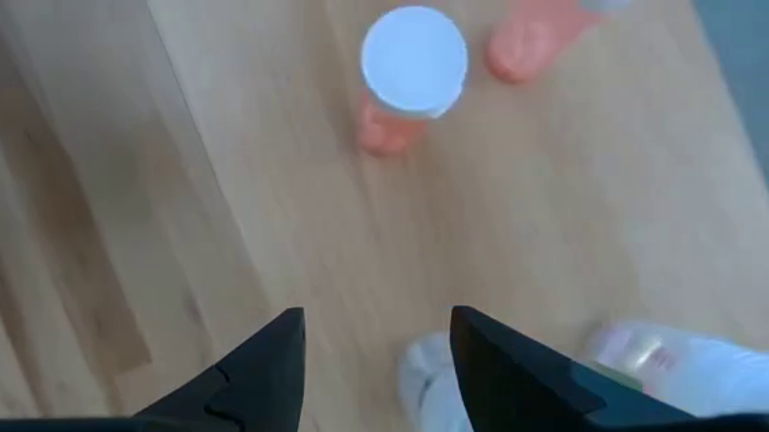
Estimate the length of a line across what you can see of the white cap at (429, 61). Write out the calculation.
True span ≈ 2.5 cm
Edges: (362, 61), (467, 61)
Span in the image = 467 - 362 = 105 px
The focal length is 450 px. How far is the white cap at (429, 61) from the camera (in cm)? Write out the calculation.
Distance from the camera = focal length × true span / span in the image = 450 × 2.5 / 105 = 10.7 cm
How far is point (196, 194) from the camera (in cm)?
31.1
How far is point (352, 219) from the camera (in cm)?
16.8
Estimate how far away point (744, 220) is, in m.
0.173
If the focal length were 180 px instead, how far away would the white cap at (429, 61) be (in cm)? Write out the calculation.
Distance from the camera = focal length × true span / span in the image = 180 × 2.5 / 105 = 4.3 cm
